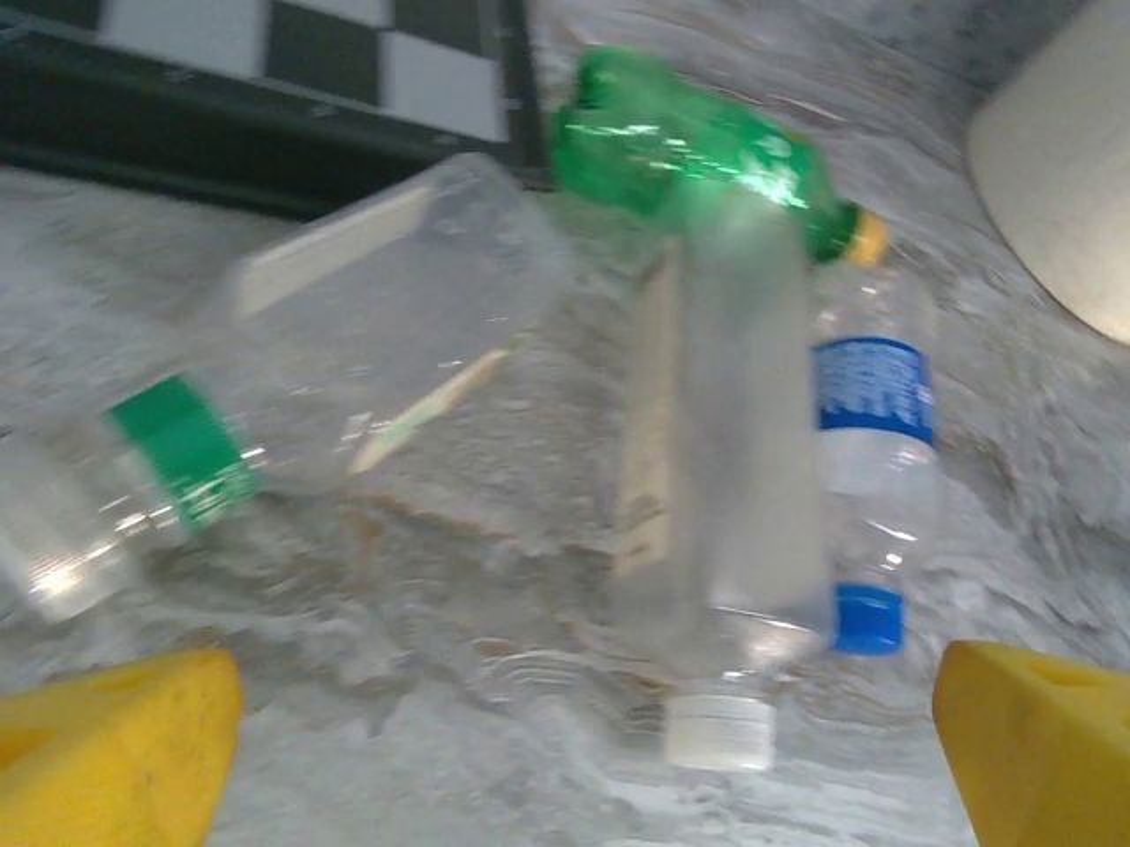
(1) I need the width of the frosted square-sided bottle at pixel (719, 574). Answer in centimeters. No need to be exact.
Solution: 6 centimeters
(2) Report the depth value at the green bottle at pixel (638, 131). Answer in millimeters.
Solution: 271 millimeters
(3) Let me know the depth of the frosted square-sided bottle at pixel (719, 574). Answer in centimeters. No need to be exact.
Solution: 19 centimeters
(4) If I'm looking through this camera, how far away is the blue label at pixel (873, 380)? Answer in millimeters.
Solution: 257 millimeters
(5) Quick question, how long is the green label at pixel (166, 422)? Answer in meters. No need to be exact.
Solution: 0.03 meters
